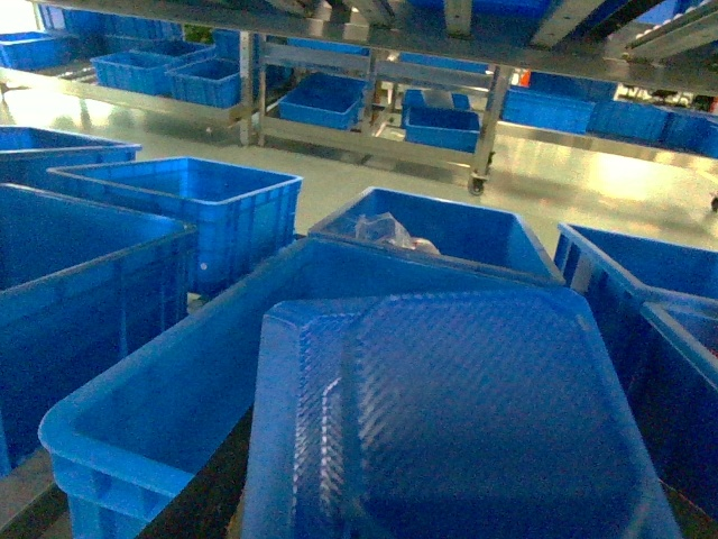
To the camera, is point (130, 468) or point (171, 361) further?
point (171, 361)

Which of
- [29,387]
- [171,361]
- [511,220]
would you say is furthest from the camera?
[511,220]

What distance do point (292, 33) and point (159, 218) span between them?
515 mm

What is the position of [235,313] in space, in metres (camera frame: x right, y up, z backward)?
(-0.121, -0.031, -0.407)

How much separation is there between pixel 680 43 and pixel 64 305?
31.82 inches

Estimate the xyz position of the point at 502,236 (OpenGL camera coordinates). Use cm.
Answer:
(29.4, 9.6, -100.0)

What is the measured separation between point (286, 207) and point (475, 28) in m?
0.519

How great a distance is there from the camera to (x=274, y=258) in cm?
51.4

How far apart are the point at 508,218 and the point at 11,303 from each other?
2.879 ft

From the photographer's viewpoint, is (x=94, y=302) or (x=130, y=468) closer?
(x=130, y=468)

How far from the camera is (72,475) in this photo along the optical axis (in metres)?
0.218

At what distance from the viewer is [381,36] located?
0.836 meters

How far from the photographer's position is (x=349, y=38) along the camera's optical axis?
2.821 feet

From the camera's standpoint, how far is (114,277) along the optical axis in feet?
1.499

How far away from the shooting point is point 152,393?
0.296m

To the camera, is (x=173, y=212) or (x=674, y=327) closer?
(x=674, y=327)

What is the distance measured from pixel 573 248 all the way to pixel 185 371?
77.1cm

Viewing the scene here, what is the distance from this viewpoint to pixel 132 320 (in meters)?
0.500

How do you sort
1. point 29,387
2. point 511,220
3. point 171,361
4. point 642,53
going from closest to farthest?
point 171,361 < point 29,387 < point 642,53 < point 511,220

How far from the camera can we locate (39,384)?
389 millimetres

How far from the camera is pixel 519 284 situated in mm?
567

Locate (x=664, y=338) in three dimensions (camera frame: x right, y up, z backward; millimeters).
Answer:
(329, -66, -499)

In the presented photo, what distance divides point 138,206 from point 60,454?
22.76 inches
